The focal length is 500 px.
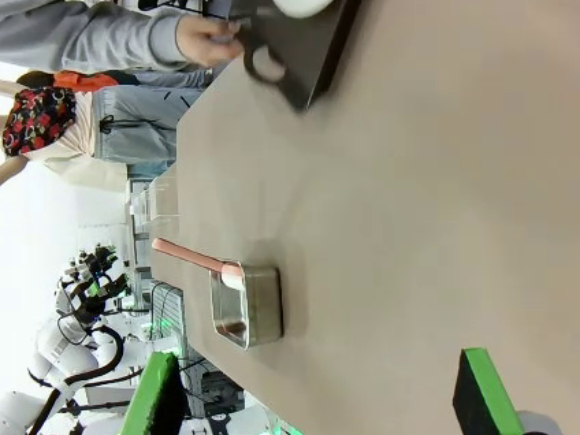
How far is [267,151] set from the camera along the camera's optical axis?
0.73 meters

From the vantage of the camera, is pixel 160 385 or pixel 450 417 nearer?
pixel 160 385

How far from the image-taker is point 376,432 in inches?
18.88

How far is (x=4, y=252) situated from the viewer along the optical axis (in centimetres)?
386.7

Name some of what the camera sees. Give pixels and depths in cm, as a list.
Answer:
- table [467,170]: 36.2 cm
- pan [248,305]: 65.6 cm
- tray [324,30]: 52.2 cm

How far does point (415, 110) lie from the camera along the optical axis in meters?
0.42

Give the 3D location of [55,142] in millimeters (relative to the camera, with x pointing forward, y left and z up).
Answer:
(1758, 908, 289)

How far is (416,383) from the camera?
1.383 ft

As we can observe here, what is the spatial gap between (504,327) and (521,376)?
0.127 ft

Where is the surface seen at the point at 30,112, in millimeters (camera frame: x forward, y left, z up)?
(1660, 975, 393)

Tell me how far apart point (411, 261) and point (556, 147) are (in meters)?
0.18

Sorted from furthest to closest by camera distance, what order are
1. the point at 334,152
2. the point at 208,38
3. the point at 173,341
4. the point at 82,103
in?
1. the point at 173,341
2. the point at 82,103
3. the point at 208,38
4. the point at 334,152

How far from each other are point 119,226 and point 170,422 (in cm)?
445.4

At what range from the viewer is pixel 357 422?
51.5 centimetres

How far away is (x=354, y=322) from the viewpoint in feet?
1.70

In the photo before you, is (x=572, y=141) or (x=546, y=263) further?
(x=546, y=263)

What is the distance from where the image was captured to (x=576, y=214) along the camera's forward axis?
0.27 metres

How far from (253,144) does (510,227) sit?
0.51m
